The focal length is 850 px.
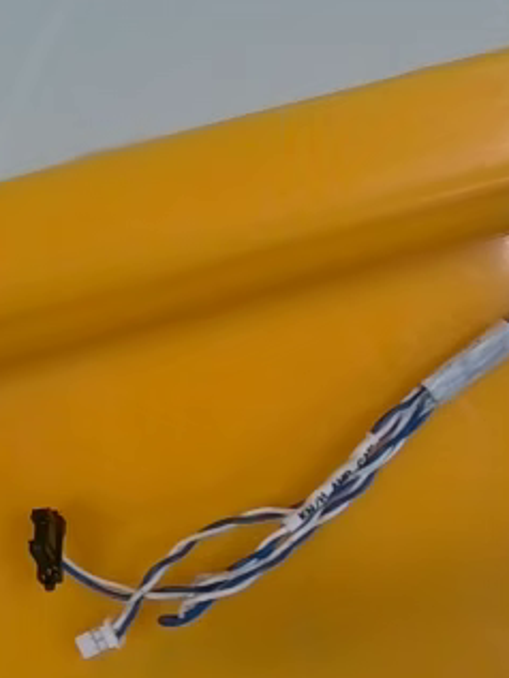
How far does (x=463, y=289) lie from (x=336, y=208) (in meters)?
0.076

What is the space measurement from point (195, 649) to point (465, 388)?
0.073 m

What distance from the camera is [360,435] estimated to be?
0.545 ft

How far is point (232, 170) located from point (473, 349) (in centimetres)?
8.2

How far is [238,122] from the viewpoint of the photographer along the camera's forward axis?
0.323 ft

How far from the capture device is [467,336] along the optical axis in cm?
16.9

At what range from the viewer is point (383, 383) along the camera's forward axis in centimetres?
16.7

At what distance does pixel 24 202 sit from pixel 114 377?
0.229ft

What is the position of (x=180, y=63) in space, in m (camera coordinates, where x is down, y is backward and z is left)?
(-0.053, -0.165, 0.014)

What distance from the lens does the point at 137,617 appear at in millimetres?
161

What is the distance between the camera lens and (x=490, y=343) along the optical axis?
0.537 feet

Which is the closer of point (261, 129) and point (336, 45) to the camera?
point (261, 129)

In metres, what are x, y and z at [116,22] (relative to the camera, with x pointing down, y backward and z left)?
(-0.061, -0.164, 0.027)

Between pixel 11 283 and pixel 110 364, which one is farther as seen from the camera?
pixel 110 364

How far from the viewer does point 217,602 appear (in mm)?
163

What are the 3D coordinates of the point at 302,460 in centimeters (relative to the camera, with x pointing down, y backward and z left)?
(2.4, -16.5, -0.9)

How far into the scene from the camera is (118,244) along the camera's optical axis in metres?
0.097

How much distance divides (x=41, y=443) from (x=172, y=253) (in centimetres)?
7.6

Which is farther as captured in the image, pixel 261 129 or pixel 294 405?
pixel 294 405

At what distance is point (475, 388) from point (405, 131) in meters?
0.081

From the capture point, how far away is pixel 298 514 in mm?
159
